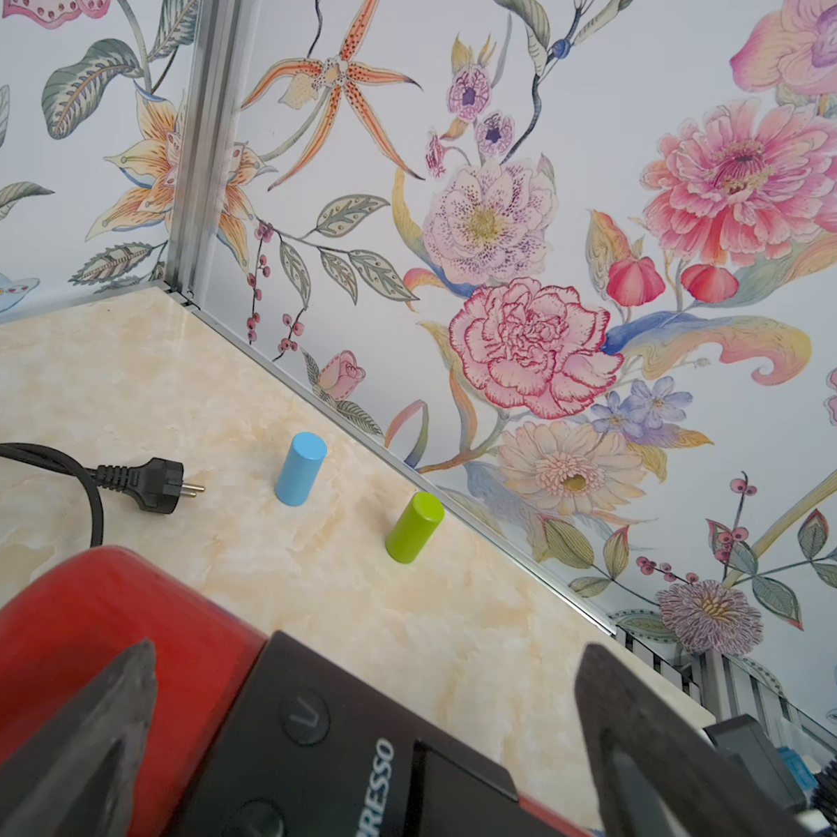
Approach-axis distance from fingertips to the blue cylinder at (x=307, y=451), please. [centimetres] 26.1
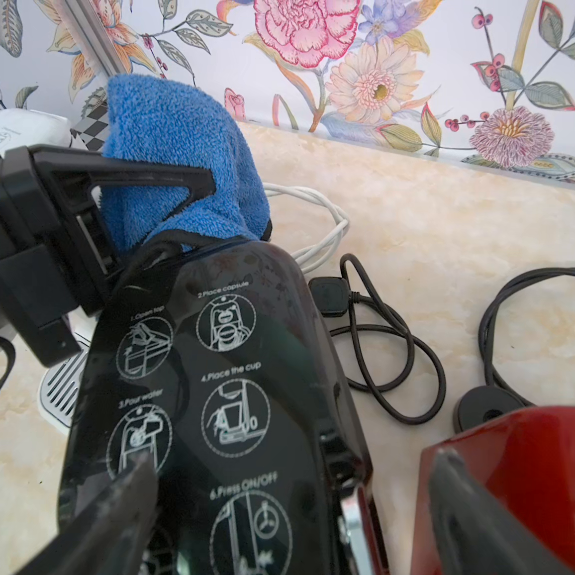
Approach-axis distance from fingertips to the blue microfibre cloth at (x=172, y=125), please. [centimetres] 12.4
